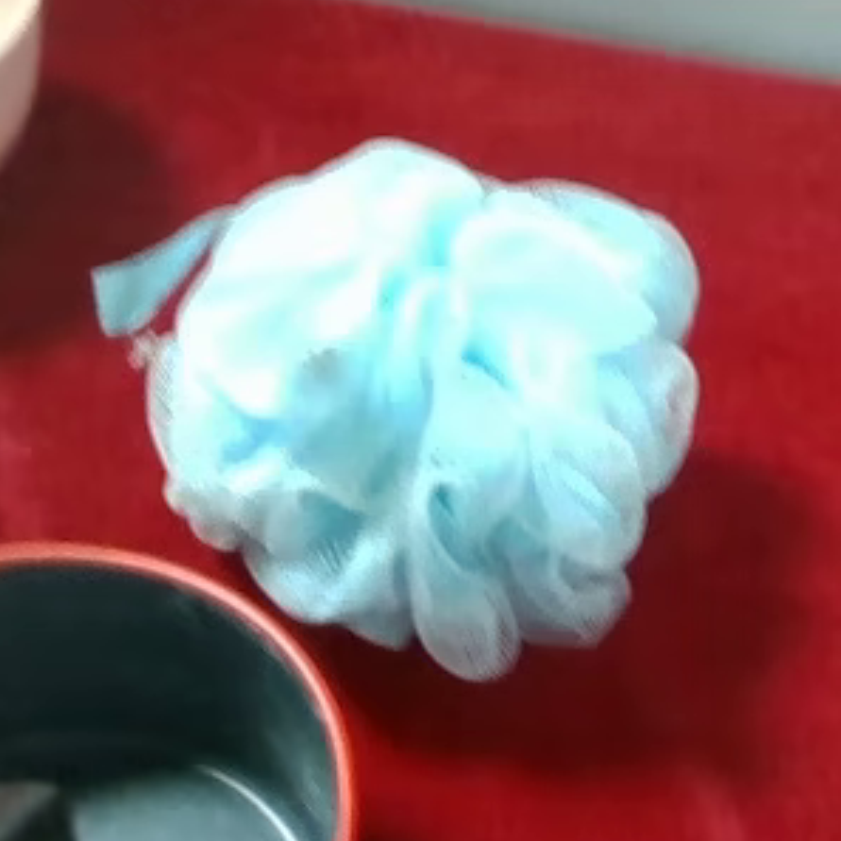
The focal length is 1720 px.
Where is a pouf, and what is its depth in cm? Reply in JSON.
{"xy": [434, 397], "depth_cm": 40.6}
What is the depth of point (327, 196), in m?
0.438
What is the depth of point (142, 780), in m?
0.433
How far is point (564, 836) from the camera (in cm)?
43.7
